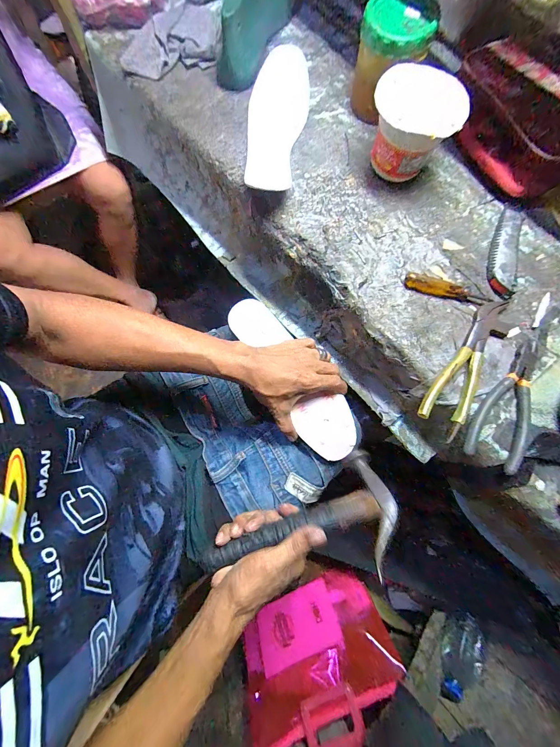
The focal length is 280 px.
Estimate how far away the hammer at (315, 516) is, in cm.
32.4
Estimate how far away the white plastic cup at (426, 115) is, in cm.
38.0
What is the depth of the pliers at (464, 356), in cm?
35.3
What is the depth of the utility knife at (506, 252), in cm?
39.0
